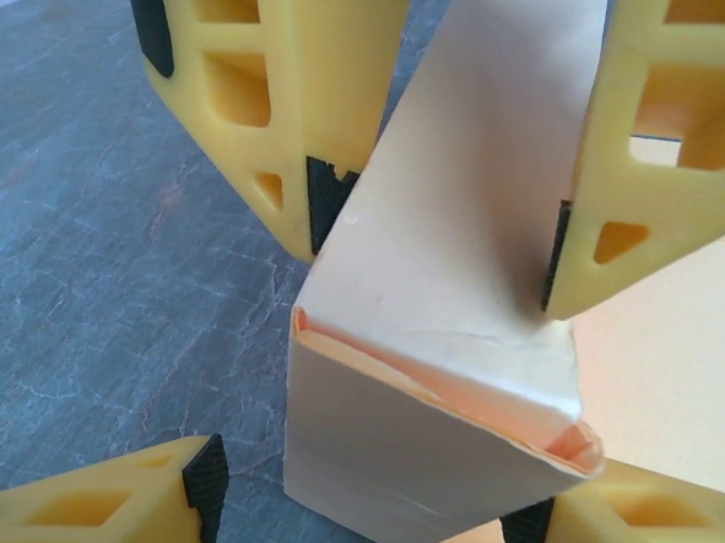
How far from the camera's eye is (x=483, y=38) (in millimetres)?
106

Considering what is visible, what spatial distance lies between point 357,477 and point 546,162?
70 mm

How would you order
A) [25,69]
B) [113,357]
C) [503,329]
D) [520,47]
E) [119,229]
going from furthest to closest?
[25,69] → [119,229] → [113,357] → [520,47] → [503,329]

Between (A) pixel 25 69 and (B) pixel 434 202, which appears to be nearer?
(B) pixel 434 202

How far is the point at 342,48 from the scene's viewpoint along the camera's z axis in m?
0.074

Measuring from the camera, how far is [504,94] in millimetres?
95

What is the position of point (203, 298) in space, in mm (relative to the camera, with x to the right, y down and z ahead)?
(-66, 11, 198)

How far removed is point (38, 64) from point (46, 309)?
0.801 ft

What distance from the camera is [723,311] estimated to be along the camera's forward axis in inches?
6.84

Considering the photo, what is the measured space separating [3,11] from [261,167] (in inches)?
19.71

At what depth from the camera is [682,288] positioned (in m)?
0.181

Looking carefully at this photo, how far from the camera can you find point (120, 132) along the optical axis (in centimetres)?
28.1

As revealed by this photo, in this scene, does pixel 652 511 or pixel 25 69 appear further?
pixel 25 69

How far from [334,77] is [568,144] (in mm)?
45

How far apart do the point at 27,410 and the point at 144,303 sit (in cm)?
5.6

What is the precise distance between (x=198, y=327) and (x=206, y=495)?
4.45 inches

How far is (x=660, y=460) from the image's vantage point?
0.144 meters

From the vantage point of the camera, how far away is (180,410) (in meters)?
0.167

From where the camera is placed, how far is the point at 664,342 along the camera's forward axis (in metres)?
0.169

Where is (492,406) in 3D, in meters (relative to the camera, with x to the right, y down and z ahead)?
(0.017, 0.017, 0.061)

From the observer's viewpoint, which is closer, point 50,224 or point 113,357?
point 113,357

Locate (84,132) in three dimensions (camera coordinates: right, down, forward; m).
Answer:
(-0.166, -0.083, 0.284)

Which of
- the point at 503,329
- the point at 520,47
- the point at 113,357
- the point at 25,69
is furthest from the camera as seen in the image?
the point at 25,69
